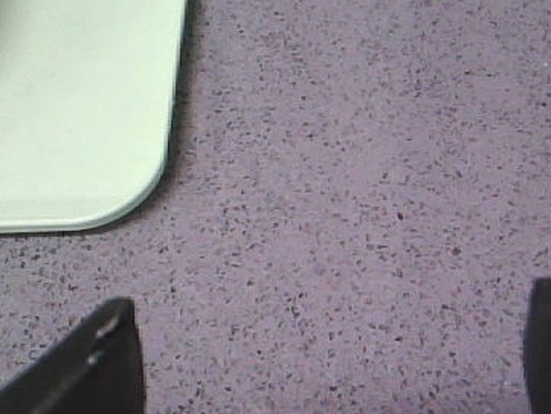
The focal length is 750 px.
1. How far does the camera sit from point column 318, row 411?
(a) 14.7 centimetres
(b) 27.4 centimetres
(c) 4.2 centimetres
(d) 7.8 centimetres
(b)
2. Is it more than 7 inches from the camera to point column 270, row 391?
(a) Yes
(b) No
(a)
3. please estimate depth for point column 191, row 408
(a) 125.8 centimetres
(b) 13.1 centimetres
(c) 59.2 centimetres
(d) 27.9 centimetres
(d)
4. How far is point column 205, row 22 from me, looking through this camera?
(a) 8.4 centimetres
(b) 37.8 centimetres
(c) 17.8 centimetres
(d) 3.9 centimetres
(b)
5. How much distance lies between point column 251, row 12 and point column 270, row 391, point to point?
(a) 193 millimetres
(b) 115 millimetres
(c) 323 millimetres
(a)
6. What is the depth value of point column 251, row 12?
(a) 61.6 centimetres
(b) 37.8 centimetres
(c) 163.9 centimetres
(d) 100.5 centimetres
(b)
